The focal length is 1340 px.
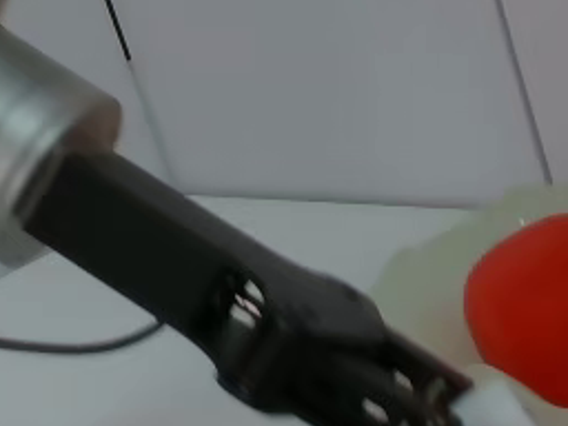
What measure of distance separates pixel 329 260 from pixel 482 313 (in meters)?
0.30

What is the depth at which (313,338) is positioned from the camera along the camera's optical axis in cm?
33.5

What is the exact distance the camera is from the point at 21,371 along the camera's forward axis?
2.583ft

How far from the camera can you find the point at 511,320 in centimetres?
49.8

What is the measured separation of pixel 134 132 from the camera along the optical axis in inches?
42.31

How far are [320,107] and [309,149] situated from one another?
40 millimetres

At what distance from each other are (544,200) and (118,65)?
0.53 meters

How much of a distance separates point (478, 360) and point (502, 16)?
0.27m

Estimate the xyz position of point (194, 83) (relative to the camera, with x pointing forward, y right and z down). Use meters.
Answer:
(1.003, -0.067, -0.098)

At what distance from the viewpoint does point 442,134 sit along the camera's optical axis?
0.81 m

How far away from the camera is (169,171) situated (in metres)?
1.09

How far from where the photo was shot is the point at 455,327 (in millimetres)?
538

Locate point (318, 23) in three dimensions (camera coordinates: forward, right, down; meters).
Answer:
(0.859, 0.022, -0.122)

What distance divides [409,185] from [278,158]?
5.30 inches

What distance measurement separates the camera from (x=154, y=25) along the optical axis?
1012 mm

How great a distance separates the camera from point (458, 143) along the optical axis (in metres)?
0.80

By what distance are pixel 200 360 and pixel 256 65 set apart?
285mm

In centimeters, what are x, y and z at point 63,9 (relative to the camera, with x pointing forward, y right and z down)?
(103.0, -17.1, -15.8)
